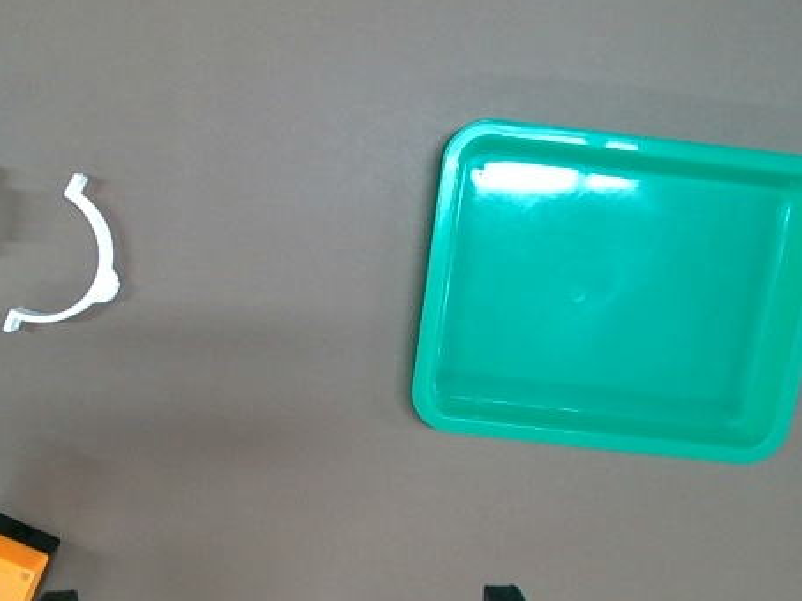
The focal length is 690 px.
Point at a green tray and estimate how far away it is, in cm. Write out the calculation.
Pixel: (624, 285)
Edge pixels: (609, 448), (646, 138)
Size in the image = √((646 − 609)² + (448 − 138)²) = 312 px
Real size ≈ 26.4 cm
Depth = focal length × real size / size in the image = 690 × 26.4 / 312 = 58.4 cm
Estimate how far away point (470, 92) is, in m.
0.572
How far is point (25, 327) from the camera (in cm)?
61.5
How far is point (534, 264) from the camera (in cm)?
59.7
